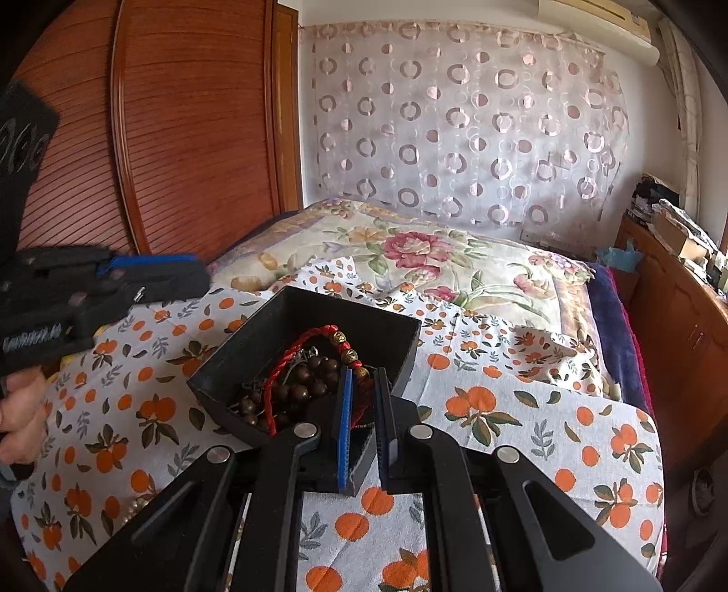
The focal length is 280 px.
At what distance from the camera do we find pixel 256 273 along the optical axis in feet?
2.61

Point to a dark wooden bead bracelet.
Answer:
(296, 387)

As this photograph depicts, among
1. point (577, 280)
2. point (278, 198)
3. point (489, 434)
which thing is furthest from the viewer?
point (278, 198)

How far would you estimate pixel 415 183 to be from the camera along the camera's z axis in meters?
1.83

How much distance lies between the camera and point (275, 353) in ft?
0.80

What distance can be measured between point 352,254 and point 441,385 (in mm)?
813

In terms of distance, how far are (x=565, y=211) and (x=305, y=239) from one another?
65.47 inches

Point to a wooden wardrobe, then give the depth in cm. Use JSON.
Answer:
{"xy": [191, 136], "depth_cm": 70.3}

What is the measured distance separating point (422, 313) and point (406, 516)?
609mm

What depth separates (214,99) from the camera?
2.330 feet

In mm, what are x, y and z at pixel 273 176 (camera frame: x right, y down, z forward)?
(-411, -608, 1159)

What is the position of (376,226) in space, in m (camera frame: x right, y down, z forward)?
(0.061, -0.353, 1.191)

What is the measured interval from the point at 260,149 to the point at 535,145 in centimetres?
160.8

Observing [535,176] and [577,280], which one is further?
[535,176]

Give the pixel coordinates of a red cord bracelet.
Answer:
(314,334)

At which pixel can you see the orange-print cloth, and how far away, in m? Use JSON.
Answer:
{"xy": [523, 432], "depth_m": 0.182}

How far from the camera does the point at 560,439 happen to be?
0.17 m

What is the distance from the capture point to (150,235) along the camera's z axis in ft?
2.27

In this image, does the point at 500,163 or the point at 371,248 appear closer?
the point at 371,248

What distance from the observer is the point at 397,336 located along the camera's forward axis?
0.21 m

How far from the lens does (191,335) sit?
0.28 m

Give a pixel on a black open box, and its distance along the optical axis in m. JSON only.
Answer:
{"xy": [291, 313], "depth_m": 0.250}
